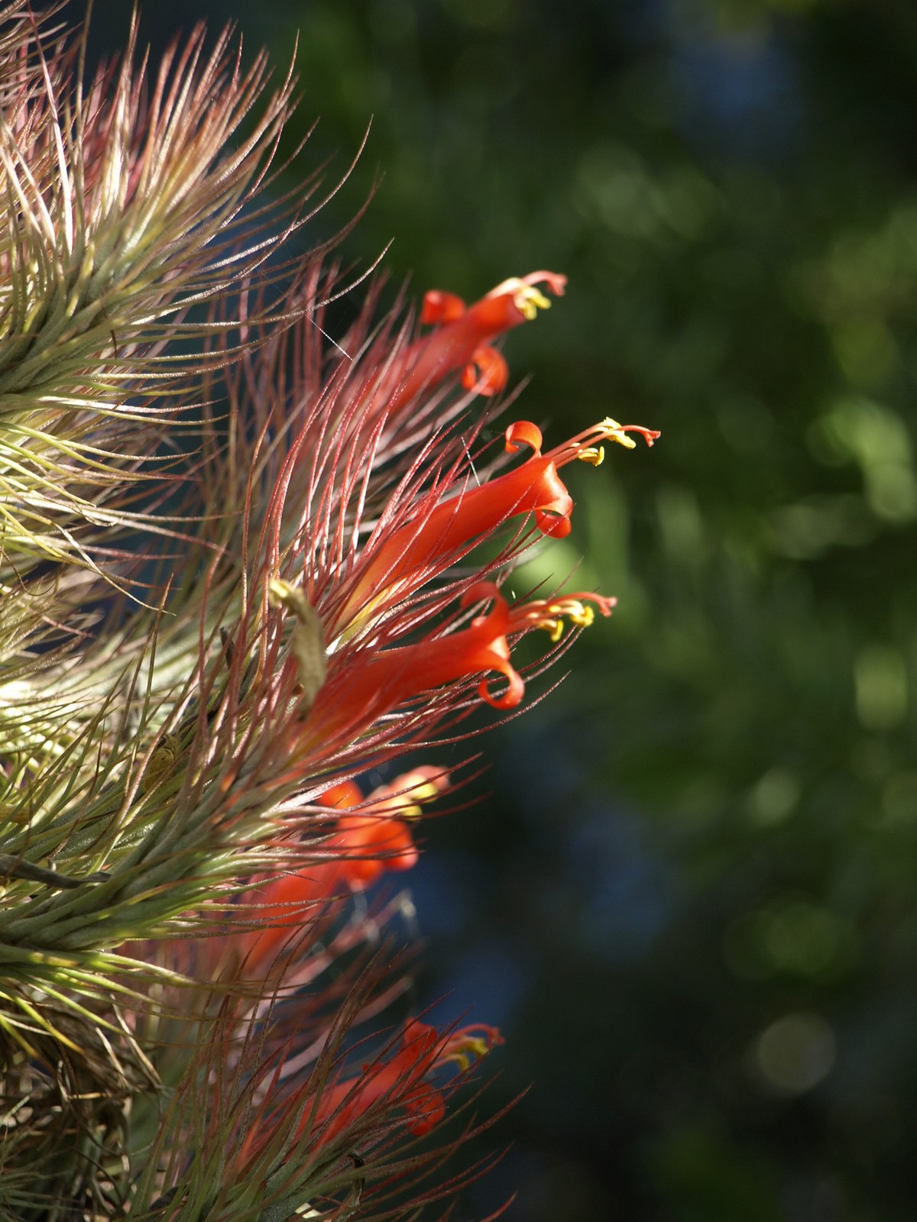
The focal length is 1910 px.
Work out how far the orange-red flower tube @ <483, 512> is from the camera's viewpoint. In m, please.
0.216 m
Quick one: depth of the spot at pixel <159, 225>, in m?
0.211 m
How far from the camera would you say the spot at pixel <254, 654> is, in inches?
8.2 in
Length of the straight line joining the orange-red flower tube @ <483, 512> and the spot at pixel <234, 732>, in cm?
3.8 cm
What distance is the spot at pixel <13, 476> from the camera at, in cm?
22.5 cm
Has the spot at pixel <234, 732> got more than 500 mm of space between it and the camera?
no
